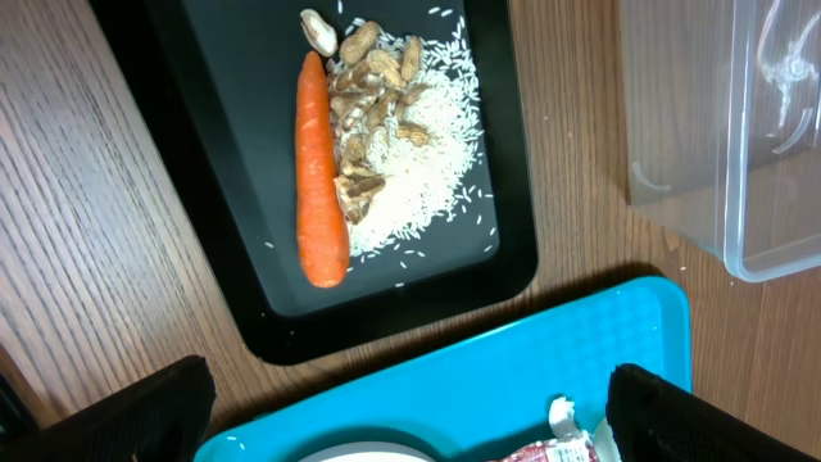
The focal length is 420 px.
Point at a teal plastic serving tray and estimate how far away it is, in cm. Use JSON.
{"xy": [454, 404], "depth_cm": 34.5}
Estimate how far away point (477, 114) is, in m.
0.27
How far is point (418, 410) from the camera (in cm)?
33.9
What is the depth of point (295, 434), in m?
0.32
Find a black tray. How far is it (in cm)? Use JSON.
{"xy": [209, 53], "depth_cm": 22.6}
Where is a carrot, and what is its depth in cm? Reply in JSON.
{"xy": [321, 220], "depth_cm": 24.2}
